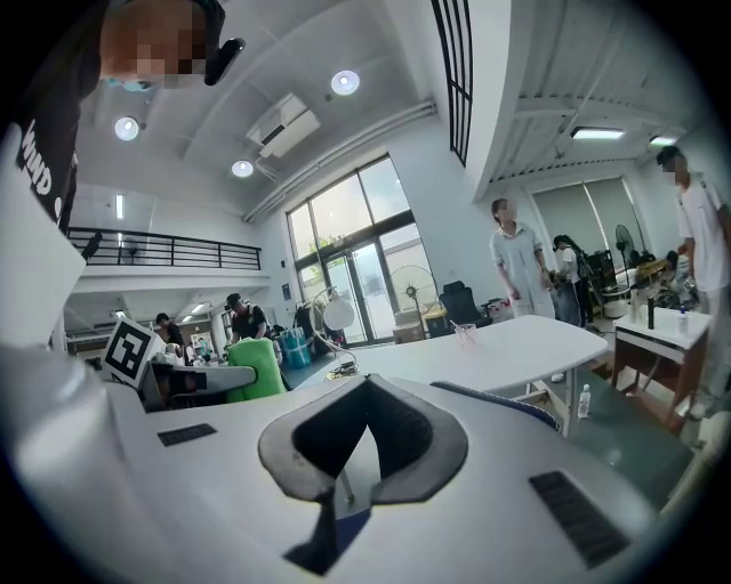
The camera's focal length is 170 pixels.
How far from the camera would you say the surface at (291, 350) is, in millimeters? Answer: Around 3557 millimeters.
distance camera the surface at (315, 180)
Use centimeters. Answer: Looks like 406.9 centimeters.
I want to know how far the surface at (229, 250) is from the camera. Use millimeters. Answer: Its depth is about 4110 millimeters.
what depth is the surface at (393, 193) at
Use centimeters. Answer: Depth: 365.2 centimeters.
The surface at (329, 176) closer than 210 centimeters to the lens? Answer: no
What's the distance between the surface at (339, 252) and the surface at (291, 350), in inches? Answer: Somewhere around 100.8 inches.
